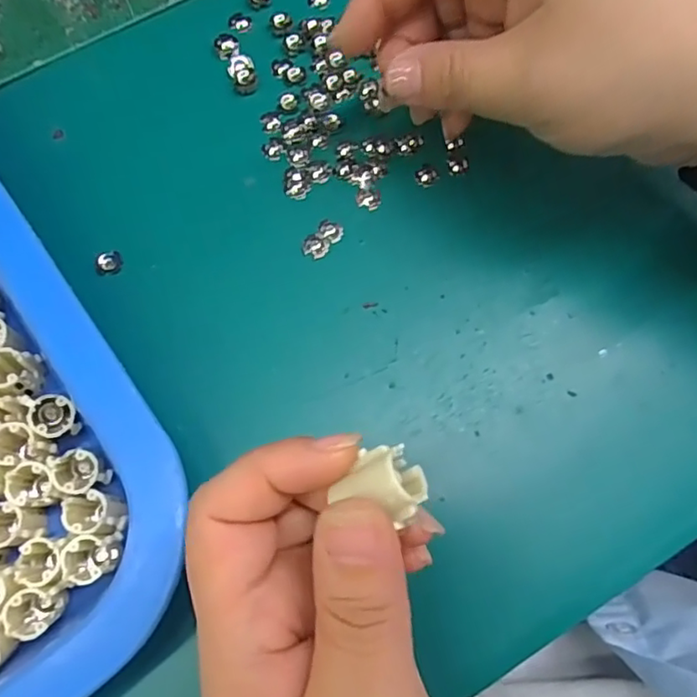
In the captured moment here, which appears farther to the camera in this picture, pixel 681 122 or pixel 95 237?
pixel 95 237

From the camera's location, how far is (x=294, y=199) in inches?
9.77

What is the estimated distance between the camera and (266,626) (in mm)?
140

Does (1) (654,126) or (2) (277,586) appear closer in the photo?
(2) (277,586)

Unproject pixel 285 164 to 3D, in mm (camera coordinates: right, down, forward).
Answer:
(-27, -78, 253)

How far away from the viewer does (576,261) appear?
236mm

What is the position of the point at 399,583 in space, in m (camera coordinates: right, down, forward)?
(0.012, 0.055, 0.140)

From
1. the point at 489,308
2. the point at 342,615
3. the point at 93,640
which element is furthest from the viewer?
the point at 489,308

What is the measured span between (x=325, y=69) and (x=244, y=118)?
0.043 metres

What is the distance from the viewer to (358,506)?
0.451 feet

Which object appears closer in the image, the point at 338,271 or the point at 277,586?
the point at 277,586

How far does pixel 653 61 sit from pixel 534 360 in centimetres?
10.5

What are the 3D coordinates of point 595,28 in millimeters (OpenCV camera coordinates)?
(69, -89, 167)

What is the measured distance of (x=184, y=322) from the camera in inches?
9.03

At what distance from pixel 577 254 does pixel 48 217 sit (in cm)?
21.3

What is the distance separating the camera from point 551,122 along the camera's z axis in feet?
0.610

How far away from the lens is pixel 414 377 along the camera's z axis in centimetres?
22.5

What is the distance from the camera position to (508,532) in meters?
0.211

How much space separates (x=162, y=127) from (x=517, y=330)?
0.173 meters

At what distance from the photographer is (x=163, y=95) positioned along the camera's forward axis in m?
0.263

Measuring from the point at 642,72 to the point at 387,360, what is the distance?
0.122 m

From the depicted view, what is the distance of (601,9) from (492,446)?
14.0 centimetres

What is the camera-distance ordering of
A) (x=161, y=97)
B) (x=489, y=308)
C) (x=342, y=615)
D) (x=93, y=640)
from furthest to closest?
(x=161, y=97) → (x=489, y=308) → (x=93, y=640) → (x=342, y=615)
